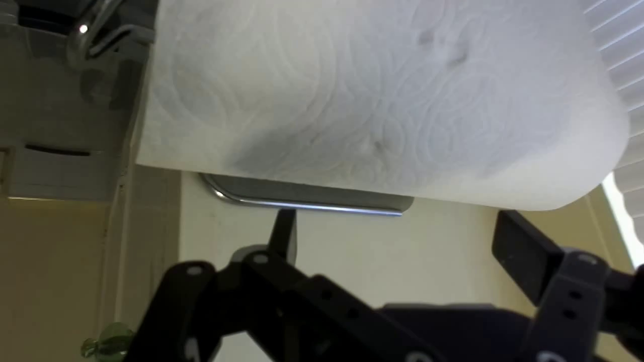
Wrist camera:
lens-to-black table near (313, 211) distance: No black table visible
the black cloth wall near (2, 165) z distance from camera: Black cloth wall not found
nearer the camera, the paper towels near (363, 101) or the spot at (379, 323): The spot at (379, 323)
